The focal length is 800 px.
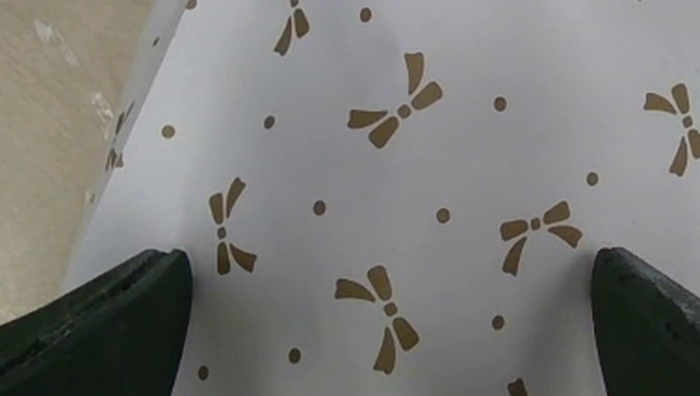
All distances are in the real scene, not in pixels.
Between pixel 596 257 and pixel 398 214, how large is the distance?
37 millimetres

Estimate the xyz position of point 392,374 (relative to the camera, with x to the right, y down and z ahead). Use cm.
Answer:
(0.8, 3.1, 14.4)

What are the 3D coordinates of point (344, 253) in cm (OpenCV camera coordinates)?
(-0.1, 1.0, 14.3)

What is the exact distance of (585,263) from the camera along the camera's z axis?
145 mm

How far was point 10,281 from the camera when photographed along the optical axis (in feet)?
0.823

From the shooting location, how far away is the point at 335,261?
0.470 feet

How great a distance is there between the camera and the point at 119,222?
0.147m

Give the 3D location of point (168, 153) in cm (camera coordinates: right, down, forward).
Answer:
(-3.2, -0.8, 14.6)

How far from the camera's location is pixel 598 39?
143mm

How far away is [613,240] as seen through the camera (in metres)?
0.145

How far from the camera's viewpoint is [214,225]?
0.145 meters

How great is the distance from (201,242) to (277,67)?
0.034 m

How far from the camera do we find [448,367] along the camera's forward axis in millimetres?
144

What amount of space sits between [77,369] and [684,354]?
0.246 ft

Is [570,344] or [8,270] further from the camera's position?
[8,270]

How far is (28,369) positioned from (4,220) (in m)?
0.169

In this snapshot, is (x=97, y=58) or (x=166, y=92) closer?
(x=166, y=92)

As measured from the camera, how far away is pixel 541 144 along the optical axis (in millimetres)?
143

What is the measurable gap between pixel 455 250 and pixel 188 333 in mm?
50

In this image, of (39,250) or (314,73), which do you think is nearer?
(314,73)

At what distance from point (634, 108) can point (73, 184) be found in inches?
6.74
